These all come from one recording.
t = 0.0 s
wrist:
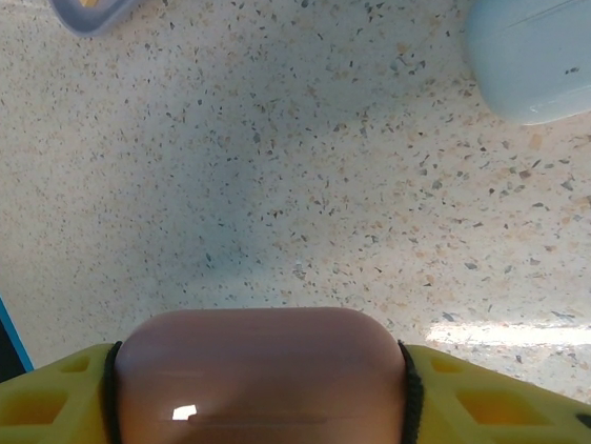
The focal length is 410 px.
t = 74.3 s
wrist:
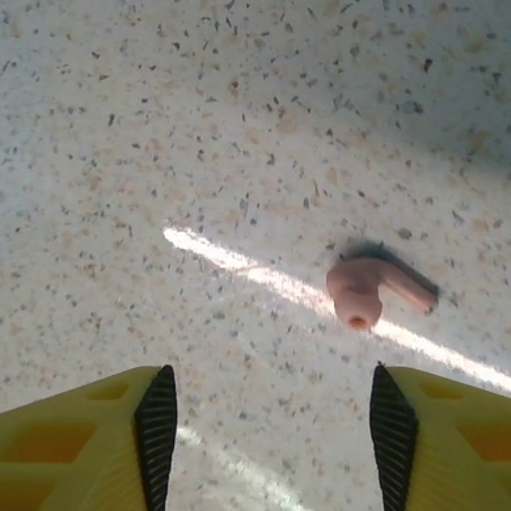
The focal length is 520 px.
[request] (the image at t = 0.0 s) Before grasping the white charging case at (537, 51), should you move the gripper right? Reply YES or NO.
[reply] YES
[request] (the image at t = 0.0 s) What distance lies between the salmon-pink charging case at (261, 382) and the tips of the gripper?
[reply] 2.6 cm away.
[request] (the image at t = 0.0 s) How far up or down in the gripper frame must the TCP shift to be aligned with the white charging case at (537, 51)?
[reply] Move 6.4 cm up.
